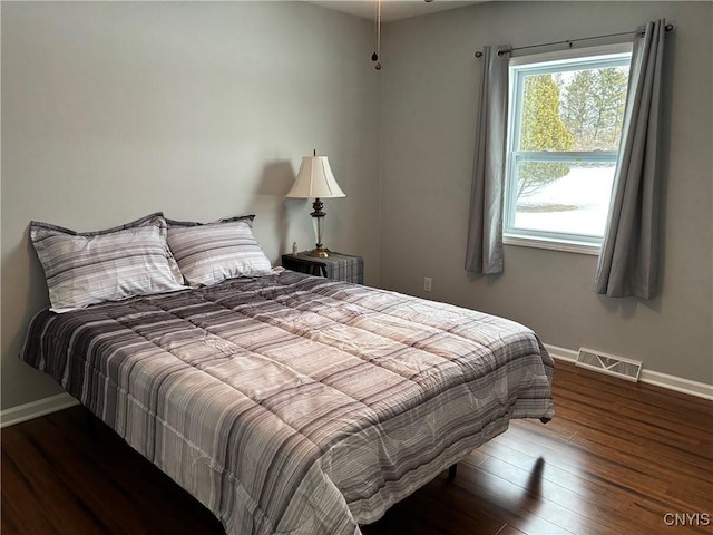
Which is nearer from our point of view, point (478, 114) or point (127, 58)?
point (127, 58)

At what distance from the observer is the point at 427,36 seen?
13.5ft

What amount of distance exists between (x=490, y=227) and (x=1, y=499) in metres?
3.24

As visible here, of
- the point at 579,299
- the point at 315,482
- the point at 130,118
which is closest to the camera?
the point at 315,482

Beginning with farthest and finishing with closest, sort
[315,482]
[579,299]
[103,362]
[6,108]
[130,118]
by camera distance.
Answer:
[579,299], [130,118], [6,108], [103,362], [315,482]

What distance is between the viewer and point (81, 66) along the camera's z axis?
108 inches

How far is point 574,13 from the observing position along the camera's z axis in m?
3.32

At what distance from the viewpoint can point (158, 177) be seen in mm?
3148

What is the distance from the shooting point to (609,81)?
332 cm

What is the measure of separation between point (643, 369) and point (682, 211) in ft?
3.38

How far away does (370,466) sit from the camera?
5.09 feet

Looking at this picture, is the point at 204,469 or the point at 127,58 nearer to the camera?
the point at 204,469

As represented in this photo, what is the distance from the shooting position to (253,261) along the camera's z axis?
3307 mm

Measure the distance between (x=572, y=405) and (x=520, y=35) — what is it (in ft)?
8.20

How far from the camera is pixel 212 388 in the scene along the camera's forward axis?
1698 millimetres

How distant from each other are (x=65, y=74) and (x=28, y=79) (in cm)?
18

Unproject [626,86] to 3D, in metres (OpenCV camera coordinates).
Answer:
(1.70, -1.14, 3.24)

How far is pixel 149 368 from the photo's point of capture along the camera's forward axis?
6.21 ft

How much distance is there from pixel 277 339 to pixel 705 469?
6.71 ft

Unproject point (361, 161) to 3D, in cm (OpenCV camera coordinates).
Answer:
(4, -92, 443)

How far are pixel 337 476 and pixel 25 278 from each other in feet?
7.10

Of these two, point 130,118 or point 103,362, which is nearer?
point 103,362

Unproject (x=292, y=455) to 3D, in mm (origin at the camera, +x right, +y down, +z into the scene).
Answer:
(-174, 510, 1398)
